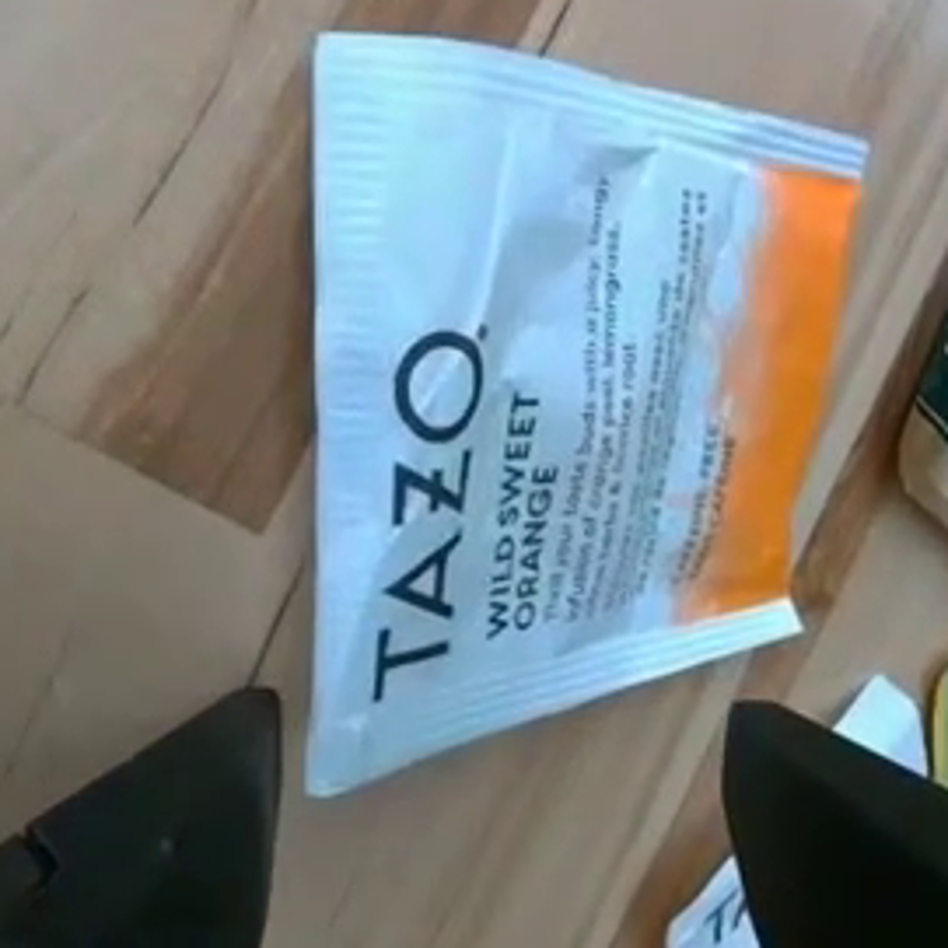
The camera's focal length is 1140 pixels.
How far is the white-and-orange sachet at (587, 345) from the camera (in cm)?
12.4
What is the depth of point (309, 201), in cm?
9.6
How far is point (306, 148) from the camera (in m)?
0.094
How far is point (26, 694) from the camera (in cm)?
9.1
